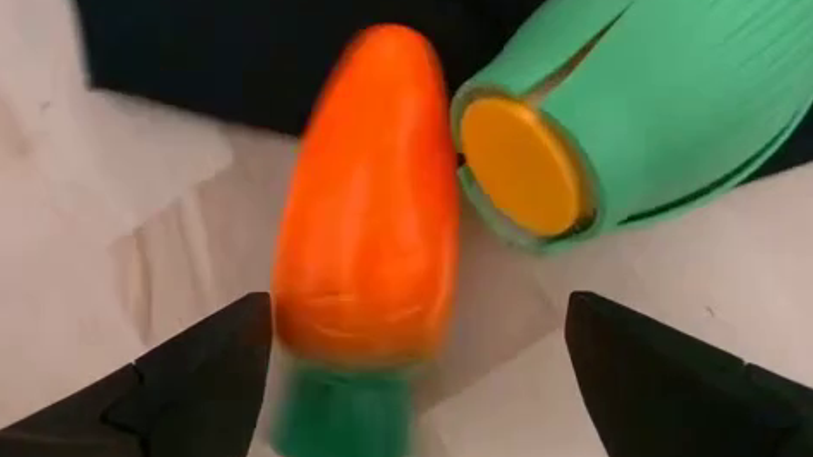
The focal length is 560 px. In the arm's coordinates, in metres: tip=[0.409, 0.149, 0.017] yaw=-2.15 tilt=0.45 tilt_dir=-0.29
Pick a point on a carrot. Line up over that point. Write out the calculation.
Carrot: pixel (361, 239)
Where the gripper would land: (428, 314)
Gap right in the picture ≈ -0.012 m
Gap up in the picture ≈ 0.014 m
Picture right, in the arm's axes = (cos(yaw), sin(yaw)) = (cos(-2.15), sin(-2.15)) = (-0.547, -0.837)
Picture up, in the arm's axes = (-sin(yaw), cos(yaw)) = (0.837, -0.547)
Move = gap right × picture right + gap up × picture up = -0.012 × (-0.547, -0.837) + 0.014 × (0.837, -0.547) = (0.018, 0.002) m
Target = tip + move = (0.409, 0.149) + (0.018, 0.002) = (0.427, 0.151) m
Length of the move = √(0.018² + 0.002²) = 0.018 m
Lined up before moving (within 0.02 m)? 0.018 < 0.02, so yes
